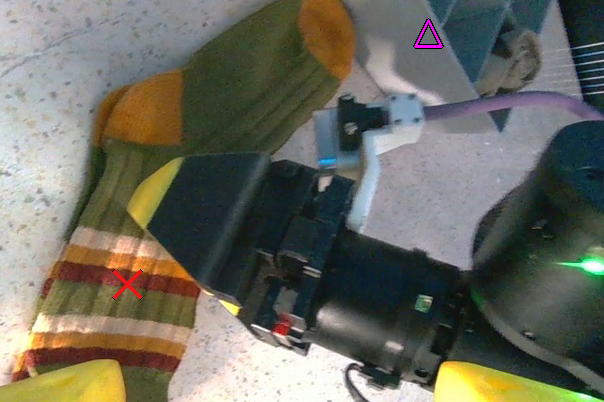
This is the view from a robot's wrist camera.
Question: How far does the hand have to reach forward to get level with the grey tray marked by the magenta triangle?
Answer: Approximately 9 in.

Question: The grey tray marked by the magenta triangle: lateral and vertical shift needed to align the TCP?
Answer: 4 in right and 3 in up.

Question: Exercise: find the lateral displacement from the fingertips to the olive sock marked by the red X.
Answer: It comes to 3 in left.

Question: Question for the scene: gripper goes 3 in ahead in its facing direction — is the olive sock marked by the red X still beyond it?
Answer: yes

